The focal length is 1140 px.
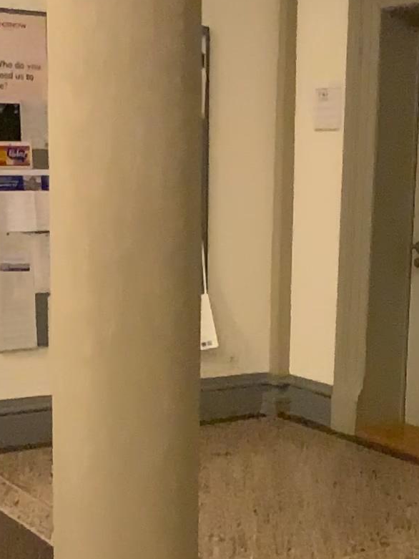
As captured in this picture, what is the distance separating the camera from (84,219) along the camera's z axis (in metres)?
2.85

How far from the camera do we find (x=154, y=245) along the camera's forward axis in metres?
2.88

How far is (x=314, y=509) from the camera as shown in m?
4.59

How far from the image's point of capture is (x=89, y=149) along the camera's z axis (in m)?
2.82

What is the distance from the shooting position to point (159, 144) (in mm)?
2866

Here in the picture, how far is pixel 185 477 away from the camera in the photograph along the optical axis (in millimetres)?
3094

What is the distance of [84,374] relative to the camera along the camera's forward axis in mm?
2873

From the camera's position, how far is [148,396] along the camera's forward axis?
2.93 metres
